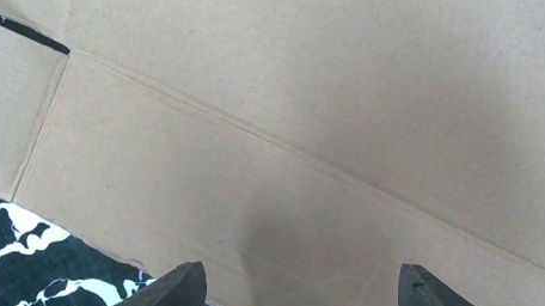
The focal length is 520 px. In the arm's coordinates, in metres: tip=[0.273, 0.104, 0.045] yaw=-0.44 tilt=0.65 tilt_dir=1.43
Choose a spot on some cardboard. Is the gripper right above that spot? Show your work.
Cardboard: pixel (508, 104)
Where the gripper would land: (321, 242)
Gap right in the picture ≈ 0.058 m
Gap up in the picture ≈ 0.048 m
Picture right, in the arm's axes = (cos(yaw), sin(yaw)) = (cos(-0.44), sin(-0.44)) = (0.905, -0.426)
Picture up, in the arm's axes = (-sin(yaw), cos(yaw)) = (0.426, 0.905)
Move = gap right * picture right + gap up * picture up = 0.058 * (0.905, -0.426) + 0.048 * (0.426, 0.905) = (0.073, 0.019) m
New position = tip + move = (0.273, 0.104) + (0.073, 0.019) = (0.346, 0.123) m
Distance to move = sqrt(0.073^2 + 0.019^2) = 0.075 m
Lined up (within 0.02 m)? 0.075 >= 0.02, so no
